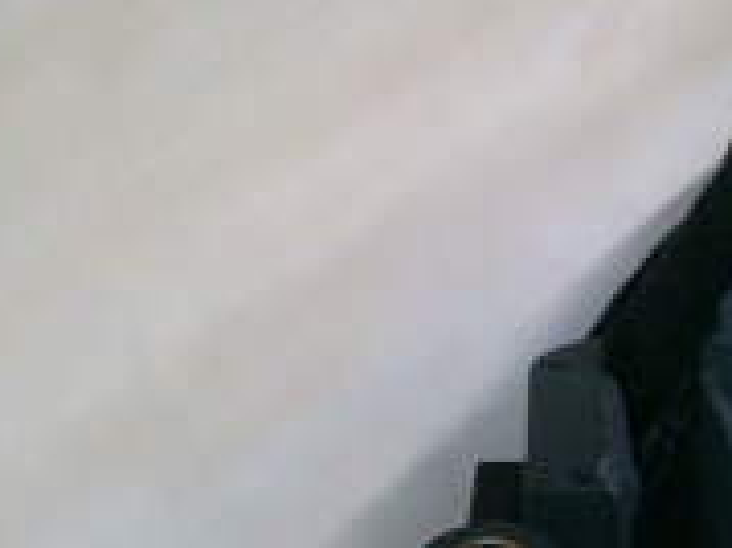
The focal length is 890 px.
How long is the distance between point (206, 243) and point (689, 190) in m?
0.090

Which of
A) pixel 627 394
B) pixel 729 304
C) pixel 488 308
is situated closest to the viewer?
pixel 627 394

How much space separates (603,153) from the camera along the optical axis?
17.0 cm

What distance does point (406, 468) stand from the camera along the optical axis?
140 mm

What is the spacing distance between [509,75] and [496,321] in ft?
0.195

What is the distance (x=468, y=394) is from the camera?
14.5cm

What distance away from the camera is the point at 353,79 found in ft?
0.621

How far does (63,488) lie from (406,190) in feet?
0.252

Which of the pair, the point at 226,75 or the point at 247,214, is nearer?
the point at 247,214

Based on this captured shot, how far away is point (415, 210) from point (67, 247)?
0.062m

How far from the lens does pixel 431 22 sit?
19.7cm

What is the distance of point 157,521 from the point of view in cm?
14.1

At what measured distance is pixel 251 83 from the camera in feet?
0.630

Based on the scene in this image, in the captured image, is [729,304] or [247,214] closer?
[729,304]

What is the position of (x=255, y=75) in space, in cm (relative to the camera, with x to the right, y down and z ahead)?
(-2.1, -4.0, 19.3)

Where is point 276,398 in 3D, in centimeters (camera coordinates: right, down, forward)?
(-1.4, 2.1, 15.0)

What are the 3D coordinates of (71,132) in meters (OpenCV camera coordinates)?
(-0.055, -0.027, 0.190)

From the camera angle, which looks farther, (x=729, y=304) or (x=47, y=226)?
(x=47, y=226)

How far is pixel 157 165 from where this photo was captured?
0.183m

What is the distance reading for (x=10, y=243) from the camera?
0.176 m

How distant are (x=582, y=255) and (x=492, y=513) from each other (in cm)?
8.2

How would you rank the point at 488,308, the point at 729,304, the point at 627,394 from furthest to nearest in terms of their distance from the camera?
the point at 488,308 > the point at 729,304 > the point at 627,394

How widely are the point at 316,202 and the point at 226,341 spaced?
0.032m
